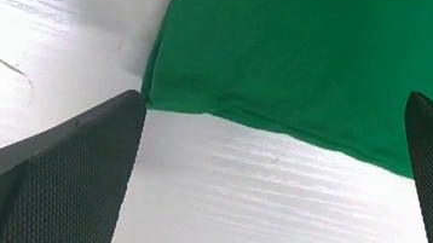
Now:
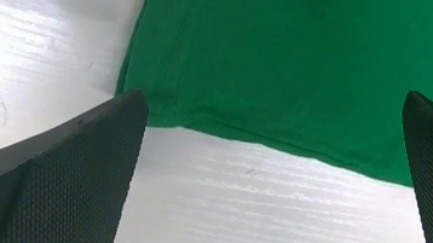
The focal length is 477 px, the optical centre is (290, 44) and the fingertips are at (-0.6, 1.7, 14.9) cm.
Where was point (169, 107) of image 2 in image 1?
[197, 93]
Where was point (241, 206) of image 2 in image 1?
[262, 195]
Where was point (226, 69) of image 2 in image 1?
[258, 57]
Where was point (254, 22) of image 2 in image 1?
[289, 10]
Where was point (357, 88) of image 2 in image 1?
[388, 82]
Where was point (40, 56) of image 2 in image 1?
[70, 34]
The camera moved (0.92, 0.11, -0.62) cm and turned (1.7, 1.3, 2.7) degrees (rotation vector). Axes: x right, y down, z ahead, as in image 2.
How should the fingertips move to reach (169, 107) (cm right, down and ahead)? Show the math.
Match in image 1: (197, 93)
Lens distortion: small
Without the rotation = (197, 93) rotated by (-1.7, -1.3, -2.7) degrees = (188, 112)
Shift in x = 188 - 169 = 19 px
Pixels from centre = 188 - 290 = -102 px
Depth = (focal length * move right - pixels from centre * move ahead) / shift = (477 * 0.92 - (-102) * (-0.62)) / 19 = (438.84 - 63.24) / 19 = 375.6 / 19 = 19.8 cm
Right of the camera = (x - centre x) * depth / focal length = (169 - 290) * 19.8 / 477 = -5.0 cm
Down from the camera = (y - centre y) * depth / focal length = (107 - 44) * 19.8 / 477 = 2.6 cm
From the fingertips = (right, down, depth) - fingertips = (-5.0, 2.6, 19.8) - (-0.6, 1.7, 14.9) = (-4.4, 0.9, 4.9) cm
Between the fingers? no
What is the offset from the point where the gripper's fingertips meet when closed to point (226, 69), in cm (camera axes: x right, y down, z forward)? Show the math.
Match in image 1: (258, 57)
Lens distortion: small
Without the rotation = (258, 57) rotated by (-1.7, -1.3, -2.7) degrees = (248, 73)
Shift in x = 248 - 226 = 22 px
Pixels from centre = 248 - 290 = -42 px
Depth = (focal length * move right - pixels from centre * move ahead) / shift = (477 * 0.92 - (-42) * (-0.62)) / 22 = (438.84 - 26.04) / 22 = 412.8 / 22 = 18.8 cm
Right of the camera = (x - centre x) * depth / focal length = (226 - 290) * 18.8 / 477 = -2.5 cm
Down from the camera = (y - centre y) * depth / focal length = (69 - 44) * 18.8 / 477 = 1.0 cm
From the fingertips = (right, down, depth) - fingertips = (-2.5, 1.0, 18.8) - (-0.6, 1.7, 14.9) = (-1.9, -0.7, 3.9) cm
Between the fingers? no
